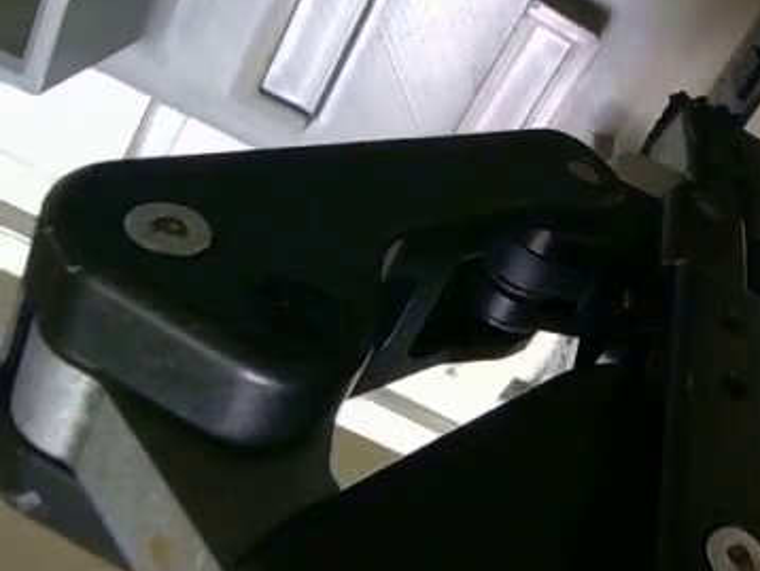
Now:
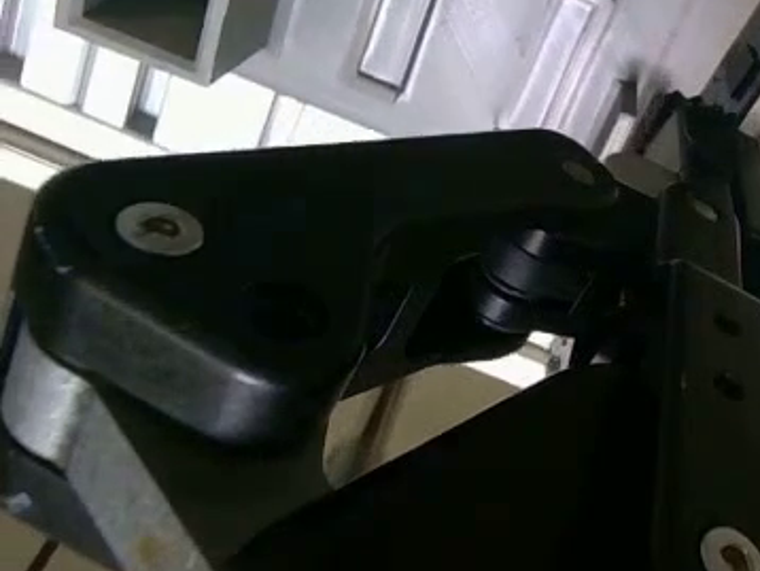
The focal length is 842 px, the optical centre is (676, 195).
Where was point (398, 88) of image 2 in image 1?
[310, 113]
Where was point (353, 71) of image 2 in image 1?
[253, 87]
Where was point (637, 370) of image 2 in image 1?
on the gripper
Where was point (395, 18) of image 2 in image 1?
[315, 26]
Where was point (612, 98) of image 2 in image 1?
hidden
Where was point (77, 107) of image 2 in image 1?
out of view
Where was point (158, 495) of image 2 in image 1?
on the gripper
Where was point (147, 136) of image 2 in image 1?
out of view
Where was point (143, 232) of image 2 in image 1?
on the gripper
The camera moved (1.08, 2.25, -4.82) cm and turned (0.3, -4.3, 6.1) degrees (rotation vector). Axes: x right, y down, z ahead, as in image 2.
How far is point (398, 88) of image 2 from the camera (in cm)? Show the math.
Match in image 1: (310, 113)
Lens distortion: small
Corrected for the turn = (310, 113) rotated by (-0.3, 4.3, -6.1) degrees = (377, 155)
Disparity in y = 155 - 88 = 67 px
Pixels from centre = 155 - 195 = -40 px
Depth = (focal length * move down - pixels from centre * move ahead) / disparity = (842 * 2.25 - (-40) * (-4.82)) / 67 = (1894.5 - 192.8) / 67 = 1701.7 / 67 = 25.4 cm
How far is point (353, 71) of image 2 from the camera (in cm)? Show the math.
Match in image 1: (253, 87)
Lens distortion: small
Corrected for the turn = (253, 87) rotated by (-0.3, 4.3, -6.1) degrees = (321, 136)
Disparity in y = 136 - 71 = 65 px
Pixels from centre = 136 - 195 = -59 px
Depth = (focal length * move down - pixels from centre * move ahead) / disparity = (842 * 2.25 - (-59) * (-4.82)) / 65 = (1894.5 - 284.38) / 65 = 1610.12 / 65 = 24.8 cm
